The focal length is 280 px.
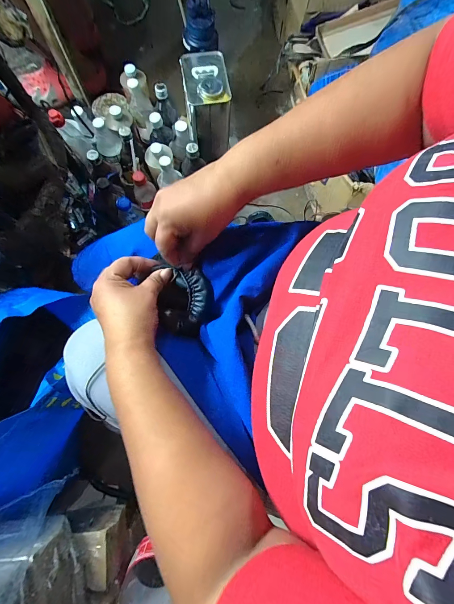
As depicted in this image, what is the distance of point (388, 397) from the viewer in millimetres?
129

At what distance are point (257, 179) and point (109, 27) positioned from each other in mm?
1256

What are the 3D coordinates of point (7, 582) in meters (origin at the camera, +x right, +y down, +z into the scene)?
(-0.281, 0.359, 0.357)

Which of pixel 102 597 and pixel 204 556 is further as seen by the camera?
pixel 102 597

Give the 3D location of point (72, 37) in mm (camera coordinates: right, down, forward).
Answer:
(-540, -923, 974)

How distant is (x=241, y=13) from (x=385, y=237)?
133.1 centimetres

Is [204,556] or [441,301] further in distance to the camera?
[204,556]

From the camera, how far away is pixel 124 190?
2.412 ft

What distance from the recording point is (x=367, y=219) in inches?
7.13

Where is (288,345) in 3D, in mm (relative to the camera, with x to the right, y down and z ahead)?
(48, 34, 218)

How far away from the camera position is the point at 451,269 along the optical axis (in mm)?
138

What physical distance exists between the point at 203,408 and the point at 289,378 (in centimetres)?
13.6

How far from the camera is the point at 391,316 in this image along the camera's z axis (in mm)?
149

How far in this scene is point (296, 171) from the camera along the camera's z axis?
0.887 ft

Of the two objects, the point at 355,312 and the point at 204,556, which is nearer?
the point at 355,312

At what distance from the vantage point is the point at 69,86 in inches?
33.97

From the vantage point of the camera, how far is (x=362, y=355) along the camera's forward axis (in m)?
0.149

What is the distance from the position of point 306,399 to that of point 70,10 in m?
1.429

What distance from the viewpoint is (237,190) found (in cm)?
27.7

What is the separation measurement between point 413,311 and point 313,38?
39.43 inches

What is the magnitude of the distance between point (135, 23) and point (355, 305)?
143.2cm

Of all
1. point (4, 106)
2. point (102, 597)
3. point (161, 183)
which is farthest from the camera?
point (161, 183)

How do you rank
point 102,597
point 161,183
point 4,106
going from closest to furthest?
point 102,597 < point 4,106 < point 161,183
